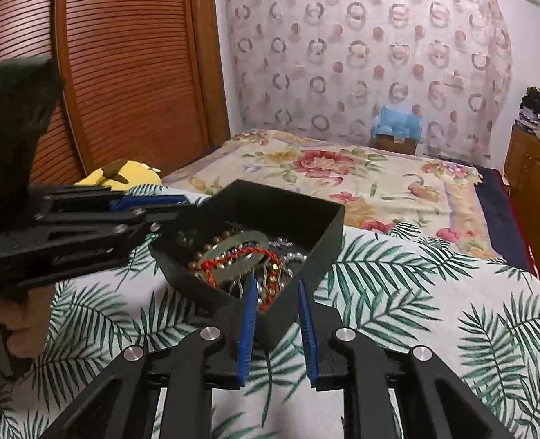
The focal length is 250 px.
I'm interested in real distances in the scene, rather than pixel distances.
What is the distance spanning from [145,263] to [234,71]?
221.0cm

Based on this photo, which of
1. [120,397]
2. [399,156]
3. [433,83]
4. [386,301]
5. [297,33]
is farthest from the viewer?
[297,33]

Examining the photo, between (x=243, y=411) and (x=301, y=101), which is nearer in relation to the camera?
(x=243, y=411)

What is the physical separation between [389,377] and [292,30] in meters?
2.162

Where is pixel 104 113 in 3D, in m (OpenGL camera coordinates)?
(-0.637, 0.406, -0.749)

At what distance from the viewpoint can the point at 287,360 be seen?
0.537ft

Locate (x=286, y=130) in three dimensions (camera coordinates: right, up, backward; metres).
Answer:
(0.140, 0.783, -2.114)

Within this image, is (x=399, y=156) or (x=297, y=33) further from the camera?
(x=297, y=33)

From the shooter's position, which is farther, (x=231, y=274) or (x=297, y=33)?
(x=297, y=33)

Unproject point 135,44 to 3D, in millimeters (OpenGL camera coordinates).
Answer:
(-571, 735, -752)

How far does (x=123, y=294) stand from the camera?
22.8 cm

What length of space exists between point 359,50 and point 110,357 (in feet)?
6.755

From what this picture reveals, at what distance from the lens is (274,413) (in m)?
0.131

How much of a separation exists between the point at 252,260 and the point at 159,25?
3.985 ft

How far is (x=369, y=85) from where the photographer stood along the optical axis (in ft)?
5.258

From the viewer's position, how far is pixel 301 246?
25.4 cm

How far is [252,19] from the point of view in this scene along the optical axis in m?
1.618

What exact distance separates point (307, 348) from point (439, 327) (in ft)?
0.516

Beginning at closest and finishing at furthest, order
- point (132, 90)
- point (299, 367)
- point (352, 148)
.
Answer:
point (299, 367)
point (132, 90)
point (352, 148)

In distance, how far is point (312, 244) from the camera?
0.246 meters

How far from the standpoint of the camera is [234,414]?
0.433 ft

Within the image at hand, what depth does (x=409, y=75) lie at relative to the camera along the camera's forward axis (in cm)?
141.5

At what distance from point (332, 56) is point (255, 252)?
1.936 meters
